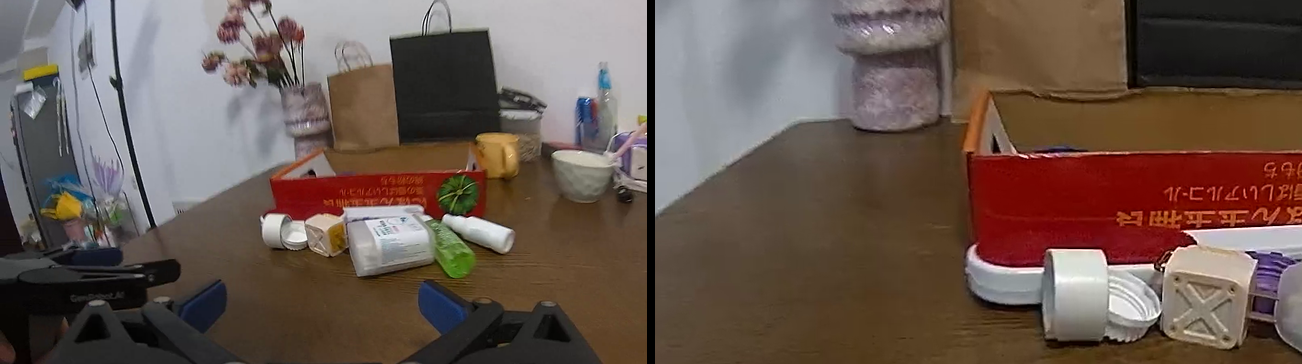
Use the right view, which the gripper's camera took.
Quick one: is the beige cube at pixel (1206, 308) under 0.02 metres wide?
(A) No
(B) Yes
(A) No
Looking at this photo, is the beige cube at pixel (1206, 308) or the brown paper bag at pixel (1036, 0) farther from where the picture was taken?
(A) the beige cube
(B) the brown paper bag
(B) the brown paper bag
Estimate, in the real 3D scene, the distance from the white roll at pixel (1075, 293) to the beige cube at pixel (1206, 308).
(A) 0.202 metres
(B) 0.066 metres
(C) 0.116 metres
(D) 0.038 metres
(B) 0.066 metres
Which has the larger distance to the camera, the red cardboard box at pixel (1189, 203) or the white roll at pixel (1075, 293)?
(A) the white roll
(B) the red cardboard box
(B) the red cardboard box
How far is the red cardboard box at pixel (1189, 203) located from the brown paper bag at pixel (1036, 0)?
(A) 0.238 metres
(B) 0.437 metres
(B) 0.437 metres
